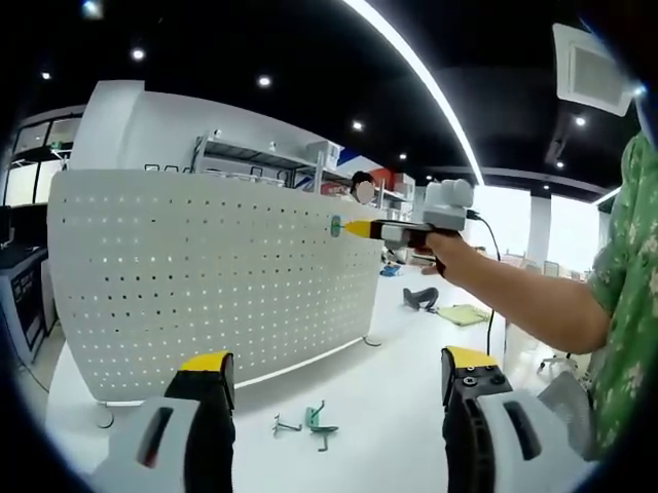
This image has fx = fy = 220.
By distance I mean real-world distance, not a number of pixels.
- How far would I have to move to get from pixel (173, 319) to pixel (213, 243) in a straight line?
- It comes to 0.4 feet.
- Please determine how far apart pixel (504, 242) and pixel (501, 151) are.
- Roughly 8.0 feet.
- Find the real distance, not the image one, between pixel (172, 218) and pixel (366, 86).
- 9.8 feet or so.
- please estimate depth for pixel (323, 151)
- Close to 9.4 feet.
